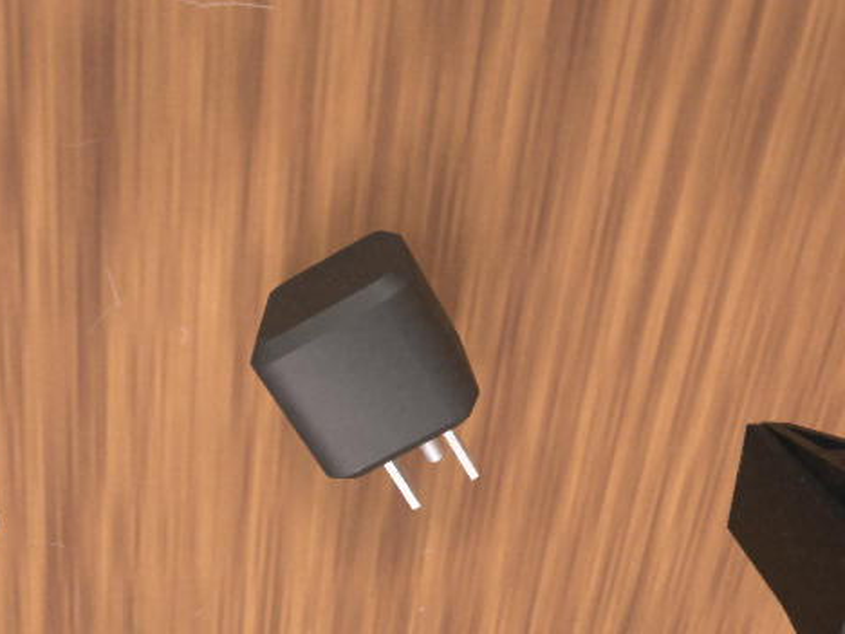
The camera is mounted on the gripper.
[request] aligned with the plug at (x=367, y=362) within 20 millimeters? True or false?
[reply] true
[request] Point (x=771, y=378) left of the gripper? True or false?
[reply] false
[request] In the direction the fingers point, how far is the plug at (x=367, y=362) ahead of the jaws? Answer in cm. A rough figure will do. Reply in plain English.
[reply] Along the gripper's pointing direction, the plug at (x=367, y=362) lies ahead of the fingertips by 2 centimeters.
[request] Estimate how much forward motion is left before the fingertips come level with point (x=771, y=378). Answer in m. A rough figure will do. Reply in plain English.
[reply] Ignoring sideways offset, point (x=771, y=378) is ahead of the fingertips along the tool axis by 0.06 meters.
